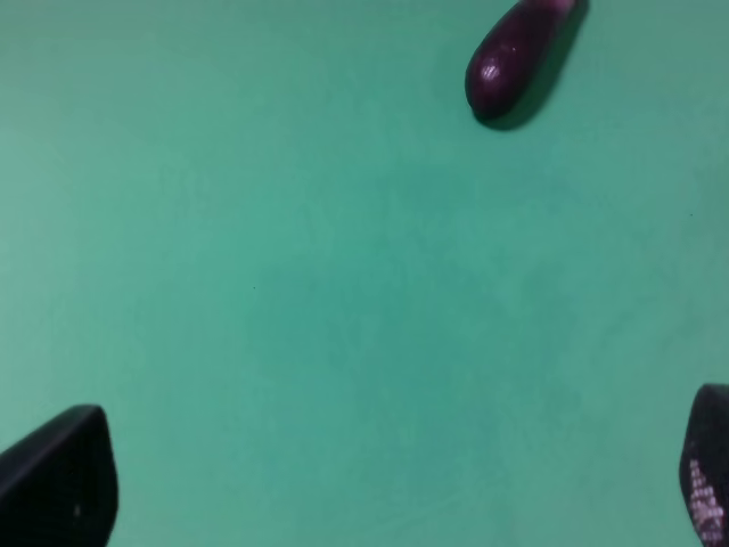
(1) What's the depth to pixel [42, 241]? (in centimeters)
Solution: I'd say 39.5 cm.
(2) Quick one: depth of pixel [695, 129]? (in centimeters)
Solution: Roughly 42.5 cm.
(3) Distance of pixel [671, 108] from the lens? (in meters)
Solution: Its depth is about 0.431 m.
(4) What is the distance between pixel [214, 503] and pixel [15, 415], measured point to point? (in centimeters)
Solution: ~11.3 cm
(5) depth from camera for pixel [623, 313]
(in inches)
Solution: Close to 14.7 in.
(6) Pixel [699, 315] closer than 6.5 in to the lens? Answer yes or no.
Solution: no
